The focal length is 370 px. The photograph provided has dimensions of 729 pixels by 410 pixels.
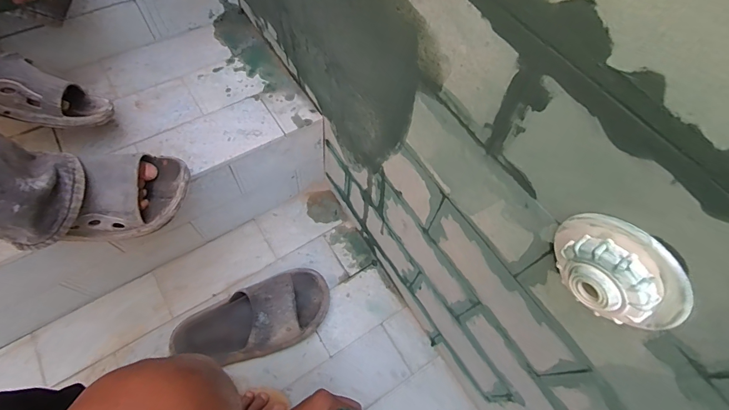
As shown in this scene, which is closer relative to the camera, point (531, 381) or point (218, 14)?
point (531, 381)

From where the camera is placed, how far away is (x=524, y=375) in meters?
0.437

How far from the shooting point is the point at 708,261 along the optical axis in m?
0.190

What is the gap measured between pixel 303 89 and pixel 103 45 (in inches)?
14.02

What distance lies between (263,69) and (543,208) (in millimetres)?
552

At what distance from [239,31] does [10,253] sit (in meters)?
0.501

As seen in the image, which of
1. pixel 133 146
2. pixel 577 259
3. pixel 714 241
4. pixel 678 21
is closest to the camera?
pixel 678 21

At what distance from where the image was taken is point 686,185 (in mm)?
180

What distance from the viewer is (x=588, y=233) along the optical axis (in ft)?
0.790

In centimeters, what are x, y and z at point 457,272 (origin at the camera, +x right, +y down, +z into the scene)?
(11.6, 8.5, 46.4)

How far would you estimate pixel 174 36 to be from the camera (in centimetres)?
69.3

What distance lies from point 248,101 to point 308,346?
1.446 ft

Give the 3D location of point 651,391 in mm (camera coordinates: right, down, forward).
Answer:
(210, 136, 271)

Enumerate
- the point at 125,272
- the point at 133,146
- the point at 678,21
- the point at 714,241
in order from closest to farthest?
the point at 678,21 → the point at 714,241 → the point at 133,146 → the point at 125,272

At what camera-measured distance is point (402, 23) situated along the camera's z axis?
1.022ft

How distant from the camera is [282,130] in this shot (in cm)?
59.2

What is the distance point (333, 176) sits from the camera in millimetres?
767

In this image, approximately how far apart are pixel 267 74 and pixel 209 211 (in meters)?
0.262

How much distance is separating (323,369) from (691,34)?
644 mm

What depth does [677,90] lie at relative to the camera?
16.4 centimetres

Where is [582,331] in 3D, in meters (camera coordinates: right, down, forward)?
(0.176, 0.102, 0.300)

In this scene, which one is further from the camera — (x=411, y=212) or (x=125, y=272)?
(x=125, y=272)
